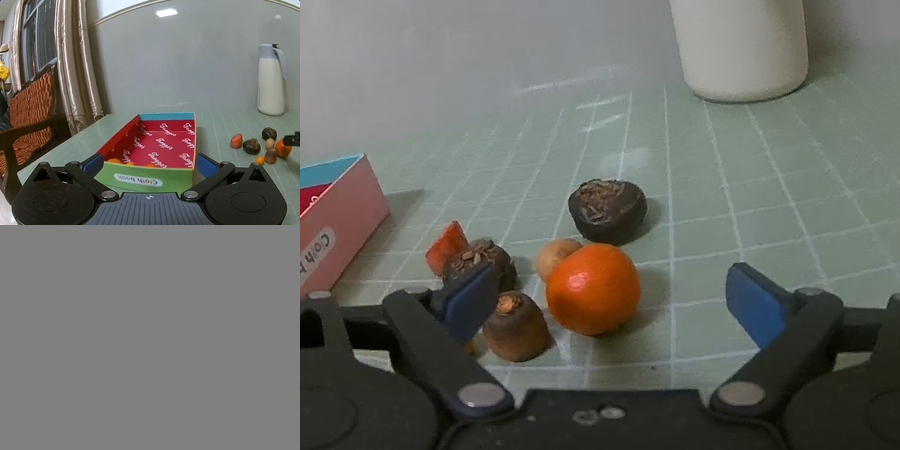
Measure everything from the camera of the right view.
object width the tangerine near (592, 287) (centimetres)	4
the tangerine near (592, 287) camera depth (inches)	7
